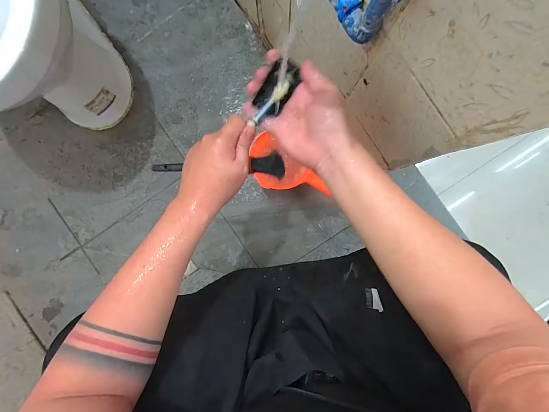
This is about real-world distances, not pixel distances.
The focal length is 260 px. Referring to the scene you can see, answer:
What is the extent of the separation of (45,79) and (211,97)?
39.9 centimetres

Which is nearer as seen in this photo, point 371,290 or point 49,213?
point 371,290

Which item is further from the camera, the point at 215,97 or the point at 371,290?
the point at 215,97

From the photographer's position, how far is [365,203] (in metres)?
0.299

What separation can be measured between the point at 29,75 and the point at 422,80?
0.577 metres

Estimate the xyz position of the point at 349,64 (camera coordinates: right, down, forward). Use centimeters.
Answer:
(12.5, -23.6, 43.1)

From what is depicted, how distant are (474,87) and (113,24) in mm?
931

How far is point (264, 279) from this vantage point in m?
0.633

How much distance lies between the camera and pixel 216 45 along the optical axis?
0.755m

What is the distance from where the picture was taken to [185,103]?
2.510ft

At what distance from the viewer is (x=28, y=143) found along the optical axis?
77.1cm

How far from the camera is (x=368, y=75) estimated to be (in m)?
0.402

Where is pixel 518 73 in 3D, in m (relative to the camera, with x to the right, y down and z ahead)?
(0.204, -0.111, 0.216)

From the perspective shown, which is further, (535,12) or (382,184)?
(382,184)

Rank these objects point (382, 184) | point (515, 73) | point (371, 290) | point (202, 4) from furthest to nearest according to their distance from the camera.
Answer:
point (202, 4) → point (371, 290) → point (382, 184) → point (515, 73)

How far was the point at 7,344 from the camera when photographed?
699mm

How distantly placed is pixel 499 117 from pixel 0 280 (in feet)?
3.958

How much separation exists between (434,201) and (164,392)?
754mm

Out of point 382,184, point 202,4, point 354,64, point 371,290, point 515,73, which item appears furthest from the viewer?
point 202,4

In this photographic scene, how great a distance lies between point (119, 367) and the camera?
0.286 meters

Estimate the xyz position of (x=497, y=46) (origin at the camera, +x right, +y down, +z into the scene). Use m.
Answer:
(0.188, -0.134, 0.218)

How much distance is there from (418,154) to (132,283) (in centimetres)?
44.7

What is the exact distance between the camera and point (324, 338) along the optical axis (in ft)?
1.423
